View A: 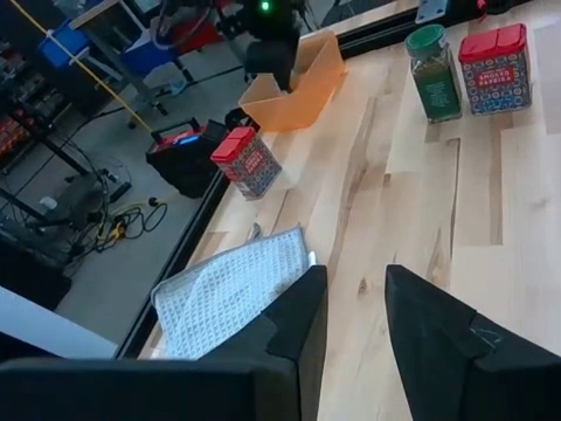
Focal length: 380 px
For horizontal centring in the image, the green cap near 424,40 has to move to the left.
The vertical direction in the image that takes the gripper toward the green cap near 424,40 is up.
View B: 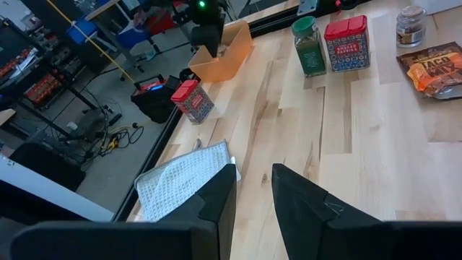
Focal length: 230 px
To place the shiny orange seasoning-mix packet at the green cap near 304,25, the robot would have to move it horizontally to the left in the image.
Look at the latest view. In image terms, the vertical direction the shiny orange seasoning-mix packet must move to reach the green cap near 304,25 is up.
